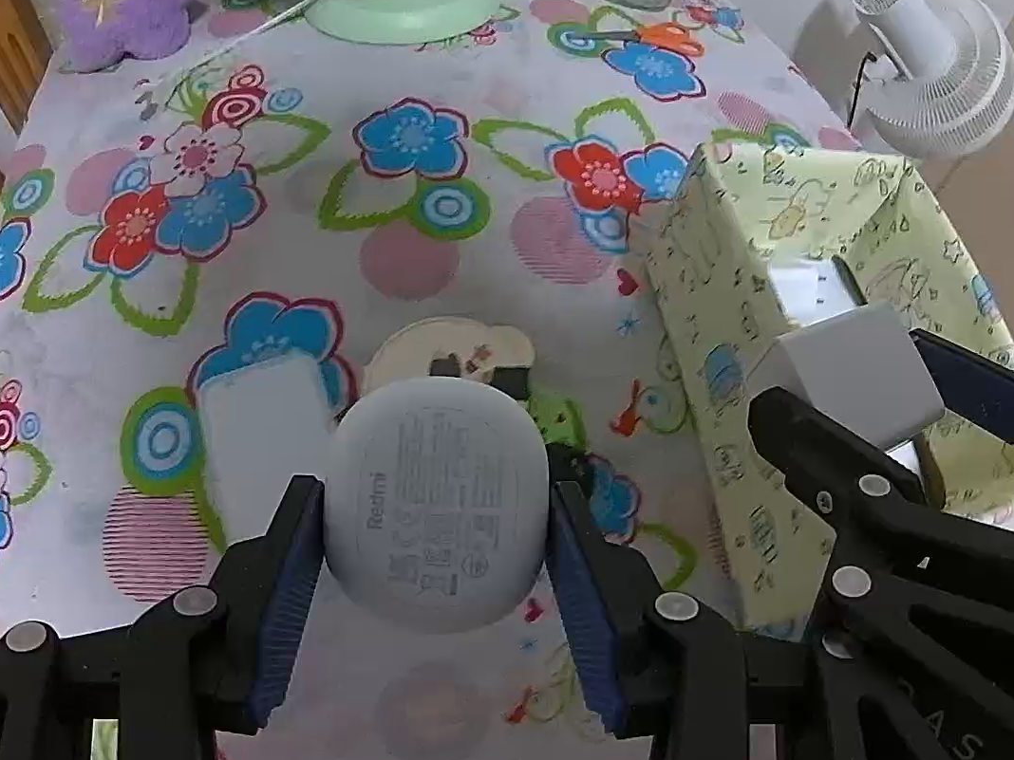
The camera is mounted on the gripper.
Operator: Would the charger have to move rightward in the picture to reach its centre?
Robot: no
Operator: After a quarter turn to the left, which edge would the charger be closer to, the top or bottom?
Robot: top
